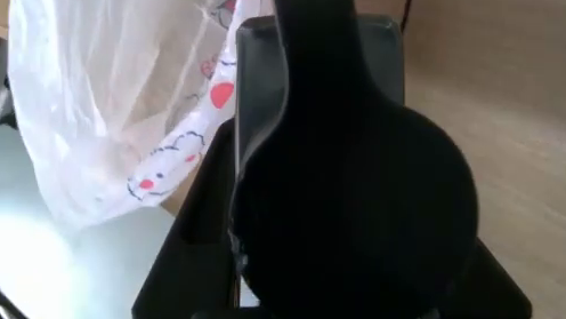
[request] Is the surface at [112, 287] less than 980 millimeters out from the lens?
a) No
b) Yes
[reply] a) No
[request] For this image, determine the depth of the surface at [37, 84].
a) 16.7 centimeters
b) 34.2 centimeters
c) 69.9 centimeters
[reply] b) 34.2 centimeters
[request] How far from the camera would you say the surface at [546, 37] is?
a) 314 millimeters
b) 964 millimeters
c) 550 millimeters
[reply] a) 314 millimeters
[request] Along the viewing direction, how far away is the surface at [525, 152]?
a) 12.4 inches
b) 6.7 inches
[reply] a) 12.4 inches
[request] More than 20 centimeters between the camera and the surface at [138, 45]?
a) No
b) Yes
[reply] b) Yes
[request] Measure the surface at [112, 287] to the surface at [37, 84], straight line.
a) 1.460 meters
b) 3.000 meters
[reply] a) 1.460 meters
